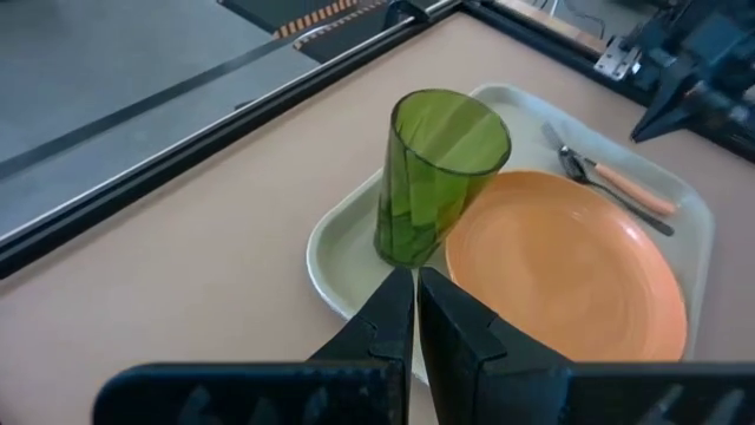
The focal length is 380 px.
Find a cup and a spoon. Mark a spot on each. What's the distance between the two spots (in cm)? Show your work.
Cup: pixel (450, 141), depth: about 34.1 cm
Spoon: pixel (572, 165), depth: about 57.6 cm
Offset across the image: about 22.9 cm
Depth offset = 57.6 - 34.1 = 23.5 cm
Total distance = sqrt(offset across the image^2 + depth offset^2) = sqrt(22.9^2 + 23.5^2) = 32.8 cm
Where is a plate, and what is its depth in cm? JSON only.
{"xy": [555, 257], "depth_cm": 44.1}
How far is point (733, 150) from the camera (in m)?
0.715
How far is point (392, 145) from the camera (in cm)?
28.9
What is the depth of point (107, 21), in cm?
221.5
